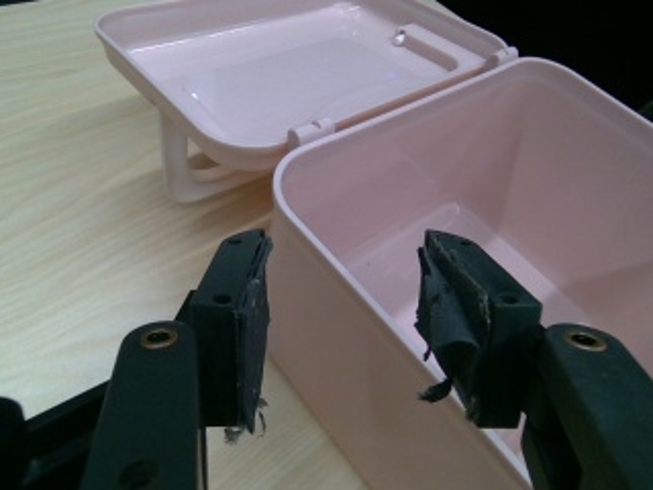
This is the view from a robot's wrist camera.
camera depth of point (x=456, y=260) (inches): 4
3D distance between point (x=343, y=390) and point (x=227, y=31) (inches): 10
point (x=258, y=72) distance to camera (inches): 11
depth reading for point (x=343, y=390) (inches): 8
